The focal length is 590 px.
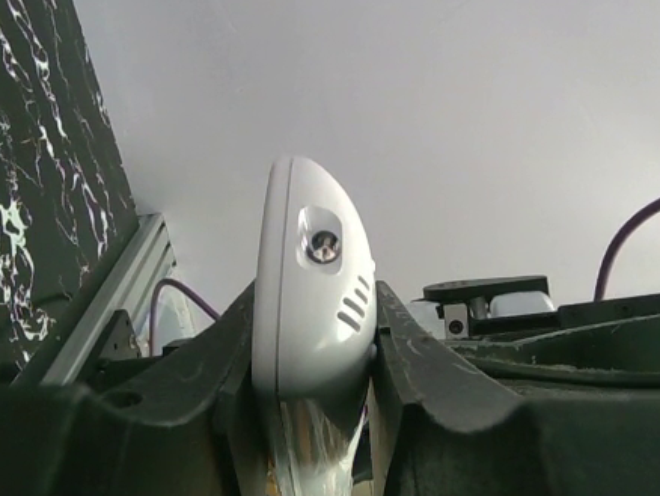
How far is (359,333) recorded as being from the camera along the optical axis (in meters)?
0.093

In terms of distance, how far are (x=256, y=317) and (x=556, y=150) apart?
2.465 feet

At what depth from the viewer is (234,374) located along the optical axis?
85mm

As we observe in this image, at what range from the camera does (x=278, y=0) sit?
25.94 inches

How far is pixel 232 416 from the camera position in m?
0.065

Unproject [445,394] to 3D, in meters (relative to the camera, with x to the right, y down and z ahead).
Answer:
(0.015, 0.019, 0.077)

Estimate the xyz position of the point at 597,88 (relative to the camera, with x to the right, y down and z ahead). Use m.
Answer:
(0.334, -0.200, 0.722)

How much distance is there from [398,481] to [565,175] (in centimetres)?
78.9

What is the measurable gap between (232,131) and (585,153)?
459 mm

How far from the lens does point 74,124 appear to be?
56.0 cm

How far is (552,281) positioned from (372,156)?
331 millimetres

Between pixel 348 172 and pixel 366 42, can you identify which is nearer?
pixel 366 42

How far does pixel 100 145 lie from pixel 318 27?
11.09 inches

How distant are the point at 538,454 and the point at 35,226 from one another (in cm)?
49.9

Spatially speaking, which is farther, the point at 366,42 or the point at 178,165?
the point at 178,165

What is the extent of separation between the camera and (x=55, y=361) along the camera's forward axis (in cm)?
47.2

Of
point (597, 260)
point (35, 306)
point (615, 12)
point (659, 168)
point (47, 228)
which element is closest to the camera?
point (35, 306)

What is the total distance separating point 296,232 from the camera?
9.4 cm

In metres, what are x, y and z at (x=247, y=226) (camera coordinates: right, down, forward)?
(-0.112, -0.029, 0.798)

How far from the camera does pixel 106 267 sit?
1.961 ft

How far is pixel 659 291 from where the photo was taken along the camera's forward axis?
869 mm

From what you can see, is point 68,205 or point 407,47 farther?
point 407,47

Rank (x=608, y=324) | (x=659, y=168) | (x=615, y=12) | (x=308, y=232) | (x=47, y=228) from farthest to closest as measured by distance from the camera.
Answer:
(x=659, y=168)
(x=615, y=12)
(x=47, y=228)
(x=608, y=324)
(x=308, y=232)
